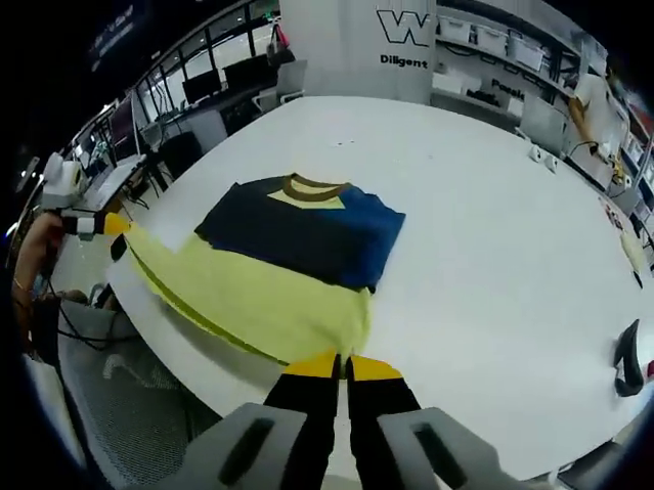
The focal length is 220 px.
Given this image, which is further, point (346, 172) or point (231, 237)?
point (346, 172)

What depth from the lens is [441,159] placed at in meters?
0.445

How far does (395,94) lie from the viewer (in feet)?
2.882

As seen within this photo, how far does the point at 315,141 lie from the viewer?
545 millimetres

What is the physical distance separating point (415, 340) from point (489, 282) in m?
0.145

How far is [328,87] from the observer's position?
96.1cm

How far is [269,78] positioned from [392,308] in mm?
2857

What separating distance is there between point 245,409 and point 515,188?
2.010 ft

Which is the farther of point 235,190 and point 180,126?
point 180,126

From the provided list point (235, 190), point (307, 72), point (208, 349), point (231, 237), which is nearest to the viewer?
point (208, 349)

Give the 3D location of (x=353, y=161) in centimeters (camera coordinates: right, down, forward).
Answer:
(5.8, -18.9, 45.6)

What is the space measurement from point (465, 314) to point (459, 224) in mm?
159

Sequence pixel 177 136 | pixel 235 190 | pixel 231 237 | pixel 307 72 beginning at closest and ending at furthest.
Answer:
pixel 231 237
pixel 235 190
pixel 307 72
pixel 177 136

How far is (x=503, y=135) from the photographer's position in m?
0.593

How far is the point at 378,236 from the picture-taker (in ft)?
0.985

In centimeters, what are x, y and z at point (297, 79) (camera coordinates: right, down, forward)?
(-32.5, -168.0, 169.5)

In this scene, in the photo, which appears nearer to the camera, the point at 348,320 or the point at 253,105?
the point at 348,320

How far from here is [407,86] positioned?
5.603ft

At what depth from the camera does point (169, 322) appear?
0.257 meters

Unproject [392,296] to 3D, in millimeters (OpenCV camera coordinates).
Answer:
(80, 63, 252)

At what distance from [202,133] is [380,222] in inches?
94.80

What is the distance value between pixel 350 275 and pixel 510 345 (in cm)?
24.0

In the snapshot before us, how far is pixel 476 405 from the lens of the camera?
0.480ft
